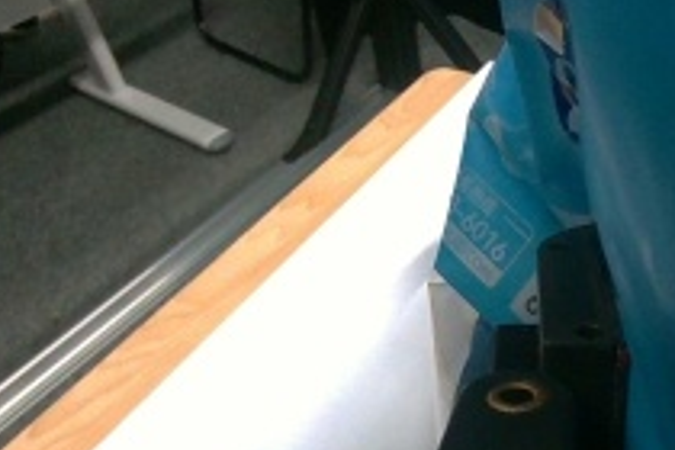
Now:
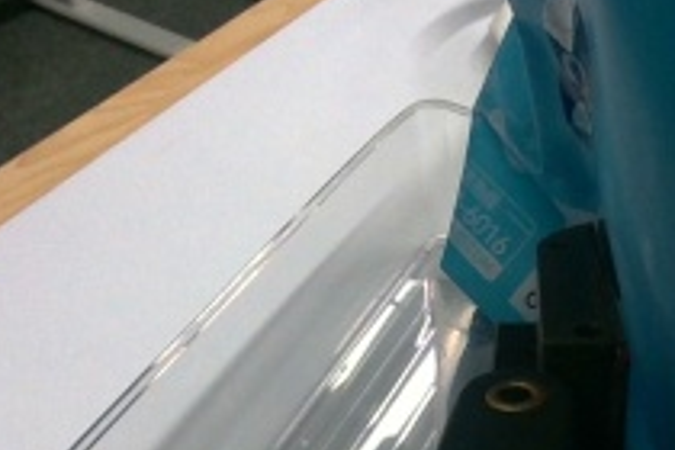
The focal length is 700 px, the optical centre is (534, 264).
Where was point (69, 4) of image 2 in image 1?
[108, 91]
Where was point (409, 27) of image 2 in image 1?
[390, 267]
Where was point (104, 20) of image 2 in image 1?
[141, 107]
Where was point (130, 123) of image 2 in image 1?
[133, 381]
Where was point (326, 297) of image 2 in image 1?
out of view
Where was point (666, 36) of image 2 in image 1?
on the gripper
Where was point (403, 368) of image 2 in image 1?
out of view
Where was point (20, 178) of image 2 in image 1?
[35, 449]
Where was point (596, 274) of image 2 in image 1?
on the gripper
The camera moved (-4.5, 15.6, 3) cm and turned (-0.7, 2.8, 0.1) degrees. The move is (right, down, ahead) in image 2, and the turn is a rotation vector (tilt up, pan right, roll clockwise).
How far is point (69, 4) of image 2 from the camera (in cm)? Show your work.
Match in image 1: (108, 91)
Lens distortion: small
Corrected for the turn = (108, 91) rotated by (0.7, -2.8, -0.1) degrees = (58, 77)
Parallax in y = 77 - 4 = 73 px
Pixels from centre = 77 - 264 = -187 px
Depth = (focal length * move down - pixels from centre * move ahead) / parallax = (700 * 15.6 - (-187) * 3) / 73 = (10920 - (-561)) / 73 = 11481 / 73 = 157.3 cm
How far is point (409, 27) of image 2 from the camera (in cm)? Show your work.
Match in image 1: (390, 267)
Lens distortion: small
Corrected for the turn = (390, 267) rotated by (0.7, -2.8, -0.1) degrees = (354, 259)
Parallax in y = 259 - 27 = 232 px
Pixels from centre = 259 - 264 = -5 px
Depth = (focal length * move down - pixels from centre * move ahead) / parallax = (700 * 15.6 - (-5) * 3) / 232 = (10920 - (-15)) / 232 = 10935 / 232 = 47.1 cm
